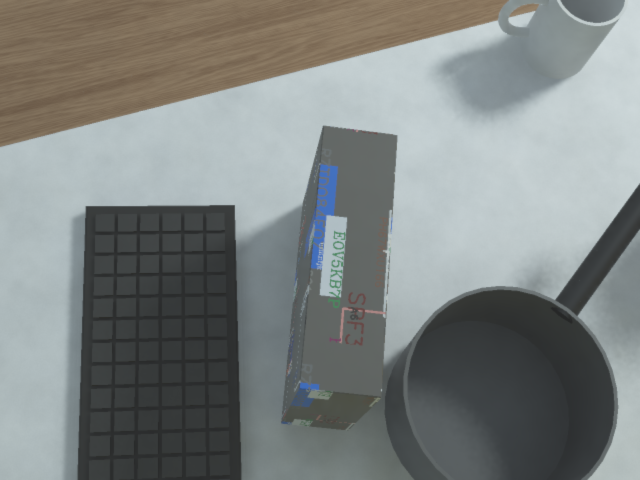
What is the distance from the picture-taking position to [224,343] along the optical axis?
79.0 cm

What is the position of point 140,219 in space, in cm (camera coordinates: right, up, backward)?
(-15.6, 1.8, -81.7)

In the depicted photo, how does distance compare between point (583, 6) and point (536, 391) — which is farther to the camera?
point (583, 6)

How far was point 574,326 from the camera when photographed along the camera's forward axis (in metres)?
0.759

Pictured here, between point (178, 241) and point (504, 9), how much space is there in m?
0.372

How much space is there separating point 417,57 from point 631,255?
0.279 meters

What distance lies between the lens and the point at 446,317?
31.36 inches

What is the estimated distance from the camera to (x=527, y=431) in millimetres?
807

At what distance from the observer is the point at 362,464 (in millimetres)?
786

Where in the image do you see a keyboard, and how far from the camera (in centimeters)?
[159,345], 78.6 centimeters

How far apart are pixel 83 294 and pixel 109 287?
23mm

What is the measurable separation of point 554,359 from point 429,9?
1212 mm

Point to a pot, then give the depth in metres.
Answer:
(510, 380), 0.821 metres

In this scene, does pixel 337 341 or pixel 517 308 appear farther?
pixel 517 308

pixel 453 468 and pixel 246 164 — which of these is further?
pixel 246 164

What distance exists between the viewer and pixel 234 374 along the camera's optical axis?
78.5 centimetres

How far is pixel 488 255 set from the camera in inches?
33.92

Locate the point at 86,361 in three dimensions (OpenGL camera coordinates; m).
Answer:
(-0.193, -0.100, -0.775)

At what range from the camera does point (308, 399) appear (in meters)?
0.671
